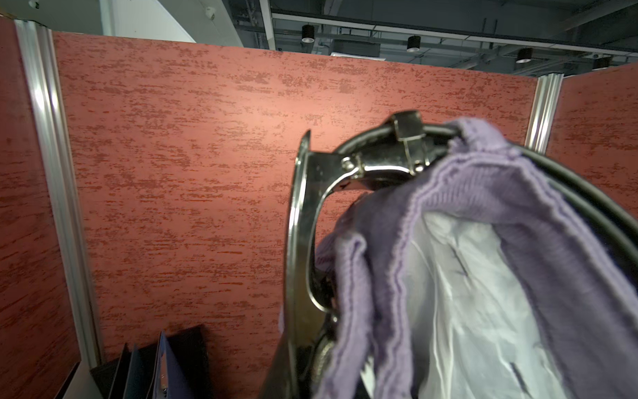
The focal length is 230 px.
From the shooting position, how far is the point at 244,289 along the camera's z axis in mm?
641

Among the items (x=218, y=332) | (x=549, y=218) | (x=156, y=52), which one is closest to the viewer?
(x=549, y=218)

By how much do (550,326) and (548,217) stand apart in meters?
0.039

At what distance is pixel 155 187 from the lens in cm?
53.2

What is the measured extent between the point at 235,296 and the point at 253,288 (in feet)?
0.181

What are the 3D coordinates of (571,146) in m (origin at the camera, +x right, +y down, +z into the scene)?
(0.586, -0.115, 0.551)

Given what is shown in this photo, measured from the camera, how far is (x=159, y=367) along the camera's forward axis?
18.67 inches

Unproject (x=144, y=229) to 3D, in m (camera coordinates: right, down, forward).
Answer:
(-0.426, 0.069, 0.556)

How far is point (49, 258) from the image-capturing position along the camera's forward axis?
1.613 ft

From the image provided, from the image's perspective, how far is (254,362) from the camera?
0.705 metres

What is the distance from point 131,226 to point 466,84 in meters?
0.868

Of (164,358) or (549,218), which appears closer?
(549,218)

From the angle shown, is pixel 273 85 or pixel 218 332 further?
pixel 218 332

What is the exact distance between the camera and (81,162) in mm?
498

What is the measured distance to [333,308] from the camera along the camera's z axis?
0.232 ft

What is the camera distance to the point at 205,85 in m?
0.488

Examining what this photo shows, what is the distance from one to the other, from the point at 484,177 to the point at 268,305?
688mm
